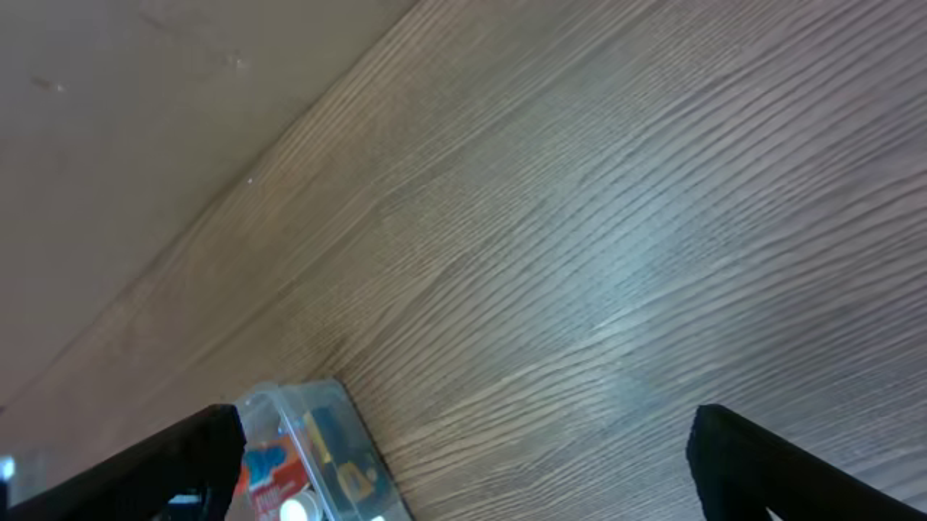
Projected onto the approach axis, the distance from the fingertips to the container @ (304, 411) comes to 284mm.
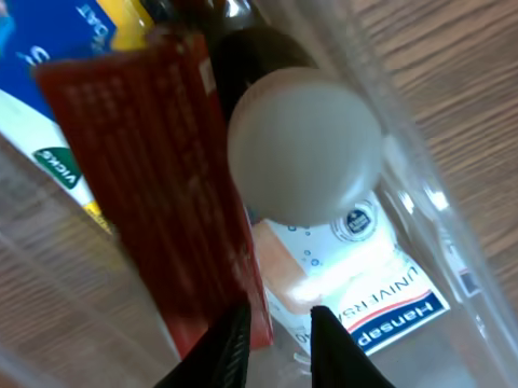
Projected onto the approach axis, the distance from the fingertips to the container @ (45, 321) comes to 92mm.
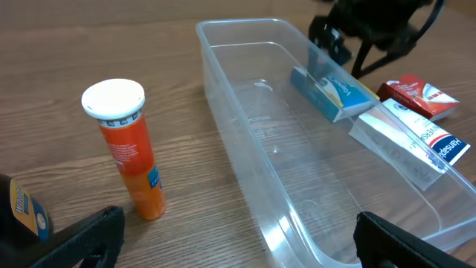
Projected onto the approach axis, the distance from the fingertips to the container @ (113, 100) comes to 60mm.
